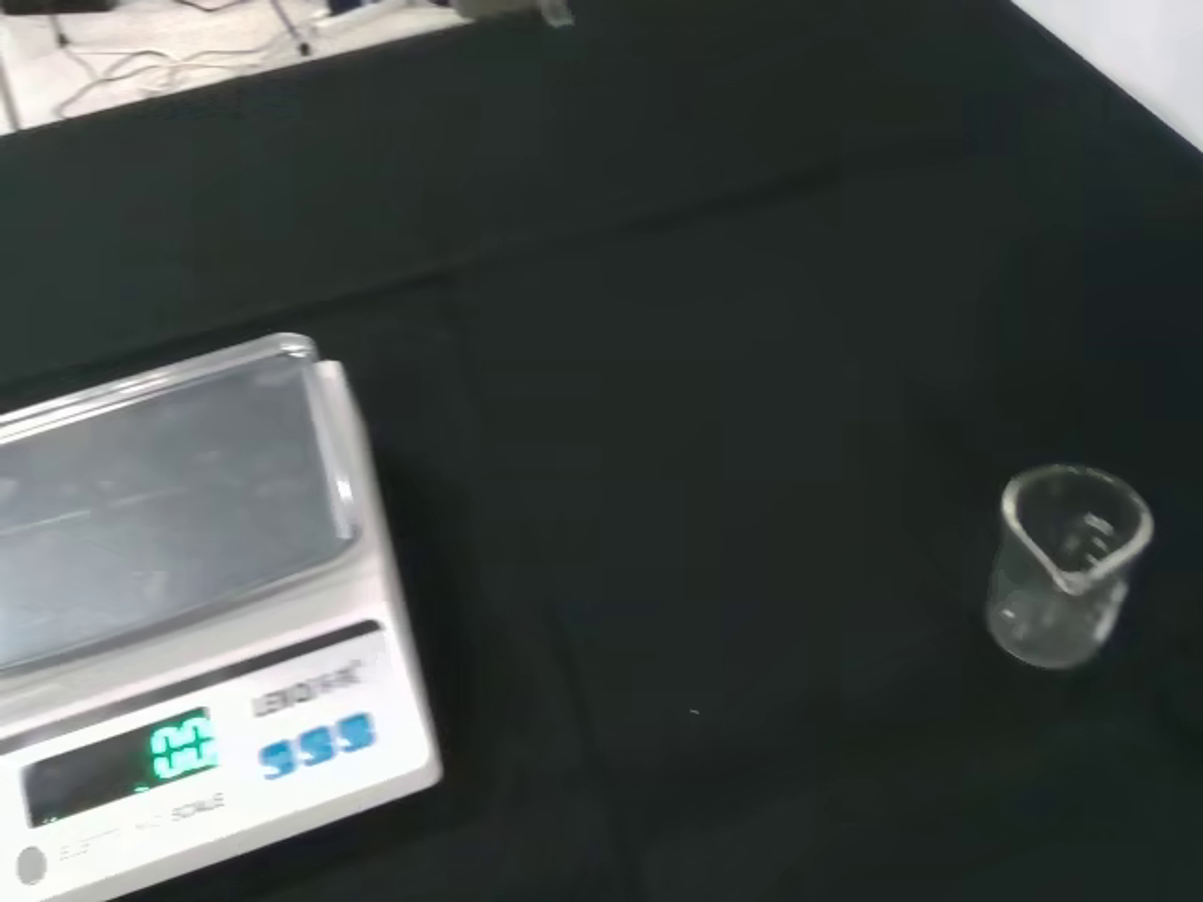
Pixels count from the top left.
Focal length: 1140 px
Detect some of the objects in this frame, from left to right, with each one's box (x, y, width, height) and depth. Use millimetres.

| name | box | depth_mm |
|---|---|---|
| white digital scale | [0, 334, 442, 568] | 487 |
| clear glass beaker | [987, 464, 165, 205] | 496 |

